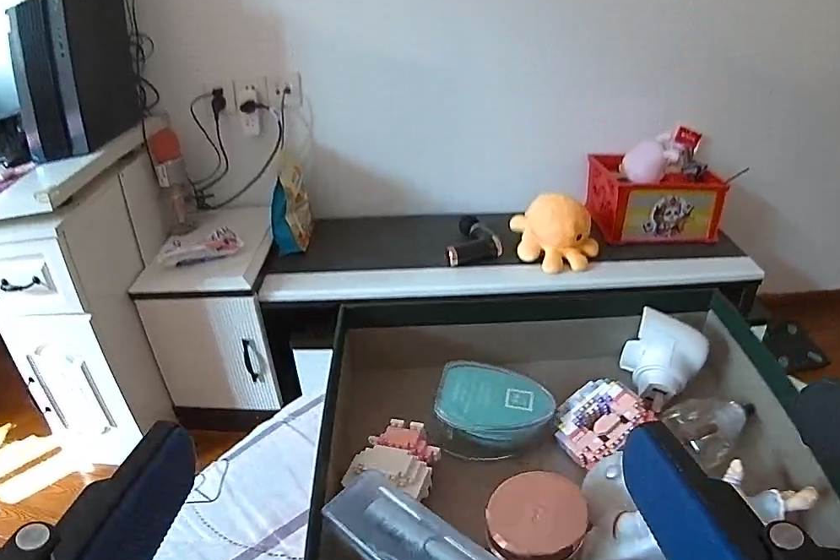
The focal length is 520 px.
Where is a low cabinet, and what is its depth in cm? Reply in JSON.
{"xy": [502, 269], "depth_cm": 108.1}
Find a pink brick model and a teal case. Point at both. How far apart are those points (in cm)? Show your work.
Pink brick model: at (595, 421), depth ~ 27.2 cm
Teal case: at (494, 409), depth ~ 28.1 cm
Difference in the image plane ~ 5.8 cm
Depth difference = 28.1 - 27.2 = 0.9 cm
Total distance = sqrt(difference in the image plane**2 + depth difference**2) = sqrt(5.8**2 + 0.9**2) = 5.9 cm
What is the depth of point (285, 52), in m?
1.143
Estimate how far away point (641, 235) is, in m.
1.162
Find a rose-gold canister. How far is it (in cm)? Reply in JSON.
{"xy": [538, 531], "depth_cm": 19.3}
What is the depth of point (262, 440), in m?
0.311
